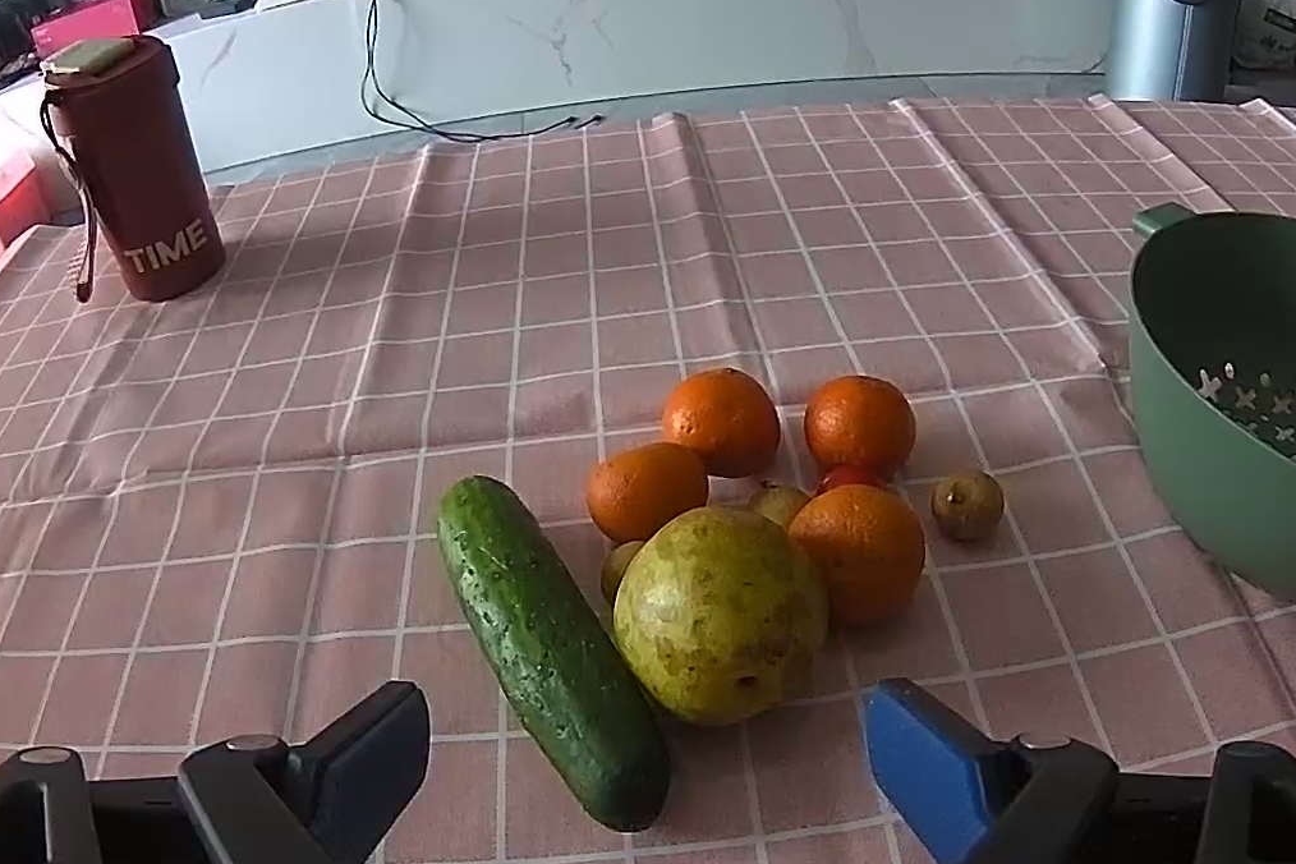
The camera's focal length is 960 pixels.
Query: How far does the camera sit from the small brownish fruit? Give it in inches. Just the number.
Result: 13.2
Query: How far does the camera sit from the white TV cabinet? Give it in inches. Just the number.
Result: 65.0
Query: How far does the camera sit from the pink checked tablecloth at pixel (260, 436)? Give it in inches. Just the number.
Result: 16.8
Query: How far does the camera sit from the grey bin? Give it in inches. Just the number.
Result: 54.2
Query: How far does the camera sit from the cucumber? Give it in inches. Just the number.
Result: 11.2
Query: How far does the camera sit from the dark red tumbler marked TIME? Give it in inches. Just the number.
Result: 19.3
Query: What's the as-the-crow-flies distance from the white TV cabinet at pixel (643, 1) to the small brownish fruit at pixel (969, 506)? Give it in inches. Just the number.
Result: 62.8
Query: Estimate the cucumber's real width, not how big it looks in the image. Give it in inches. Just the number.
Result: 1.5
